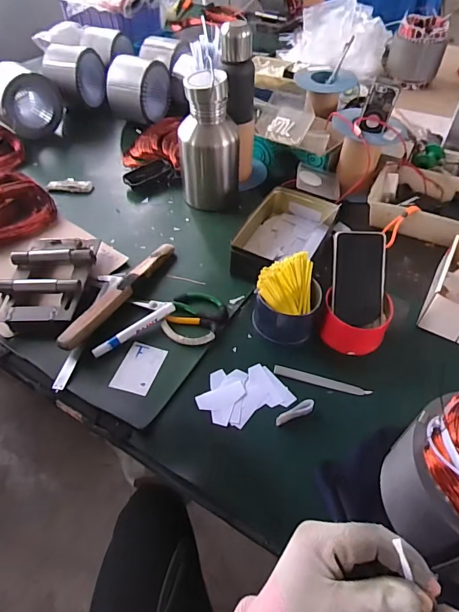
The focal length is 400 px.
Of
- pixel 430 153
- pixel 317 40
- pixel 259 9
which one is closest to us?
pixel 430 153

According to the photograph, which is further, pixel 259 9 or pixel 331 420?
pixel 259 9

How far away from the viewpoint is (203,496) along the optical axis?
48.5 cm

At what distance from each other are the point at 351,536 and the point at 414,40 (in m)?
1.408

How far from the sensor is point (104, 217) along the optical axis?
83.9 cm

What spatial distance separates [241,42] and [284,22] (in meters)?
1.110

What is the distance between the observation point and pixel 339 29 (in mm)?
1220

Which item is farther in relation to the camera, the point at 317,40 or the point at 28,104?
the point at 317,40

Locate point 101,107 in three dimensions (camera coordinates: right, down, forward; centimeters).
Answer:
(-38.8, -60.1, 119.7)

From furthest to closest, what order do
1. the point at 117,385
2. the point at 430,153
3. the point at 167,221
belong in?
the point at 430,153 → the point at 167,221 → the point at 117,385

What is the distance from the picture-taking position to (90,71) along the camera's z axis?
3.682 feet

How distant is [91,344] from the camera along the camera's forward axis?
2.022 ft

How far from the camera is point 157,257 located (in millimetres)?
722

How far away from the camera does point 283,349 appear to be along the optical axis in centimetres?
63.0

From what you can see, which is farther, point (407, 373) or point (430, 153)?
point (430, 153)

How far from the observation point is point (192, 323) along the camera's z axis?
645 mm

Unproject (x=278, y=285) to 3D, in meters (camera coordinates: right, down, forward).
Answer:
(0.076, -0.032, 0.608)

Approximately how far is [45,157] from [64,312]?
0.655m

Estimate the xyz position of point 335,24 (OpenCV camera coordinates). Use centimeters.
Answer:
(33.6, -89.4, 125.5)

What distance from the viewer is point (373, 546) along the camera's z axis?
0.888ft

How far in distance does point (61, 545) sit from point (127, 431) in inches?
33.83

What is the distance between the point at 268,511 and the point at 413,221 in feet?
1.939

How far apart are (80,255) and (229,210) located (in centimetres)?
33.6
